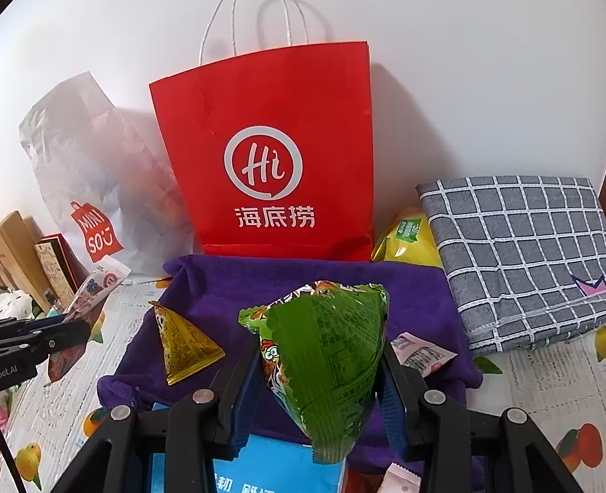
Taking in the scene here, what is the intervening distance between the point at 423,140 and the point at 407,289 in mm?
211

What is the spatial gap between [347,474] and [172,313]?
0.219m

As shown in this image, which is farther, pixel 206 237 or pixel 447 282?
pixel 206 237

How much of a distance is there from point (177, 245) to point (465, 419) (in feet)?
1.286

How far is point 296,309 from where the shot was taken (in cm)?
7.7

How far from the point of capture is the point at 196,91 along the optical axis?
24.4 centimetres

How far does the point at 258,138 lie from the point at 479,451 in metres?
0.286

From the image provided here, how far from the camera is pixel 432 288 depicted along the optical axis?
0.281 metres

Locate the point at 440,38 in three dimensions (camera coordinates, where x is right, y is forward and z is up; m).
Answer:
(0.170, 0.264, 0.276)

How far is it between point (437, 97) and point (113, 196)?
43.2 centimetres

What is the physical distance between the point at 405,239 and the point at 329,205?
0.343 ft

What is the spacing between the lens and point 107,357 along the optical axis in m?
0.287

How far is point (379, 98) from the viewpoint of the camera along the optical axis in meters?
0.332

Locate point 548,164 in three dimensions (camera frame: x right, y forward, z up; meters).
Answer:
(0.385, 0.315, 0.143)

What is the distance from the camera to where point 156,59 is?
1.064 feet

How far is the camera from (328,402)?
7.9 centimetres

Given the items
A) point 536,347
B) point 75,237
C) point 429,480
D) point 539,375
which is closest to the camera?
point 429,480

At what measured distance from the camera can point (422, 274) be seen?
297 mm

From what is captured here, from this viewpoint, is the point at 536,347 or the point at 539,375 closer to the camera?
the point at 539,375

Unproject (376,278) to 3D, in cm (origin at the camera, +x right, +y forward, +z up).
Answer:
(8.4, 31.8, -3.6)

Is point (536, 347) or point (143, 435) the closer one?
point (143, 435)

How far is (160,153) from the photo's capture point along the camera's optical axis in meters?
0.379

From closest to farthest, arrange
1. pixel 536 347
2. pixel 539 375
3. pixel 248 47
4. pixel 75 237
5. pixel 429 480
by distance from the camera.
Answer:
pixel 429 480 → pixel 539 375 → pixel 536 347 → pixel 248 47 → pixel 75 237
